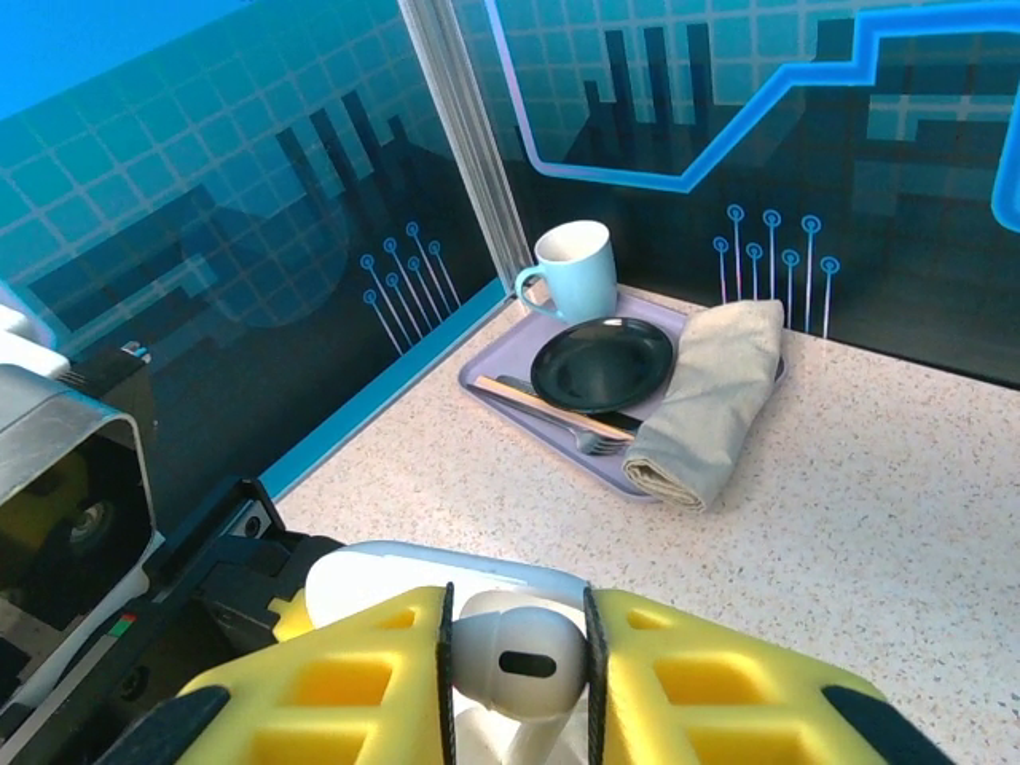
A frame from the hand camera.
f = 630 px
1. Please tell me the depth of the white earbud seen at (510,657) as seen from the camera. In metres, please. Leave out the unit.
0.084
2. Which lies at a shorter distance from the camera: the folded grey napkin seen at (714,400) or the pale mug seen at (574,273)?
folded grey napkin
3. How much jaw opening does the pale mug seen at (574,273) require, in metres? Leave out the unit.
0.110
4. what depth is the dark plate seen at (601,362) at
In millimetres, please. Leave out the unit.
672
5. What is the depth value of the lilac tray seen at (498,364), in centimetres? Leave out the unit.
73.1
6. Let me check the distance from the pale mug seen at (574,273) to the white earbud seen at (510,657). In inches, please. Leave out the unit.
24.1
